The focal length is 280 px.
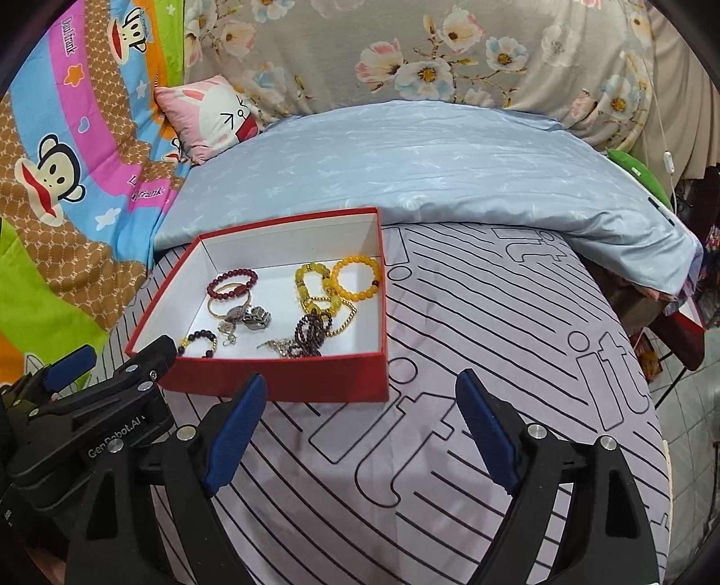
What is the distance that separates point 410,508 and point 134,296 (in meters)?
0.471

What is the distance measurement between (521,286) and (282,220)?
272mm

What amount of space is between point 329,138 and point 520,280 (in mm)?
610

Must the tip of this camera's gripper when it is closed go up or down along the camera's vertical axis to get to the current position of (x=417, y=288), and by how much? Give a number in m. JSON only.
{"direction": "up", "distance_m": 0.051}

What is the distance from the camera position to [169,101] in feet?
1.829

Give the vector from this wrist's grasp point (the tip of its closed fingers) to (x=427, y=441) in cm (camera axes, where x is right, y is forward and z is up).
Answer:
(4.6, 4.9, -6.2)

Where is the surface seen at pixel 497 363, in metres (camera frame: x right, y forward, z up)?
(0.113, 0.210, -0.050)

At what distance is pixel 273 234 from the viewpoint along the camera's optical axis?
0.306m

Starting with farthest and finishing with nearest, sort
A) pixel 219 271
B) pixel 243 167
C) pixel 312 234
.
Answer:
1. pixel 243 167
2. pixel 219 271
3. pixel 312 234

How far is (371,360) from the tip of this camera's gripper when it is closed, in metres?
0.031

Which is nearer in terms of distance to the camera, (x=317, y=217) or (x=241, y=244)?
(x=317, y=217)

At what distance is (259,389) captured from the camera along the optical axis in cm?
10.8

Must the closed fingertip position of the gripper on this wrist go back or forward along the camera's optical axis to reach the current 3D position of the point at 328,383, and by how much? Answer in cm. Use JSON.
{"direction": "forward", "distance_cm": 5.2}

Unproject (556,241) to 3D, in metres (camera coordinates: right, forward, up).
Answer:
(0.281, 0.325, 0.088)

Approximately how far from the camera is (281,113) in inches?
35.61

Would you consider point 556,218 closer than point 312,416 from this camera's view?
No

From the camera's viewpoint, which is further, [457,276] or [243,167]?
[243,167]

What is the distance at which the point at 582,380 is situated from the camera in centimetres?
18.0

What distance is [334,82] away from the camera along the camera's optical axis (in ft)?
2.628

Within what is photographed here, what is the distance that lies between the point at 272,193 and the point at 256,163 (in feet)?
0.766

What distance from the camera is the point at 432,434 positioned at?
18.1cm

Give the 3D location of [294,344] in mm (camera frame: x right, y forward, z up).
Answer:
(-61, 247, -38)

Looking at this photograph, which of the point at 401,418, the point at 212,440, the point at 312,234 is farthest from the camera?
the point at 312,234

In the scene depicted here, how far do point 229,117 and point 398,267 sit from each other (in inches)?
35.04

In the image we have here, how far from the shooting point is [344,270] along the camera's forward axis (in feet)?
1.030

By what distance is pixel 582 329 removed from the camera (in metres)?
0.214

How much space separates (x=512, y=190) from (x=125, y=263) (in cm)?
67.3
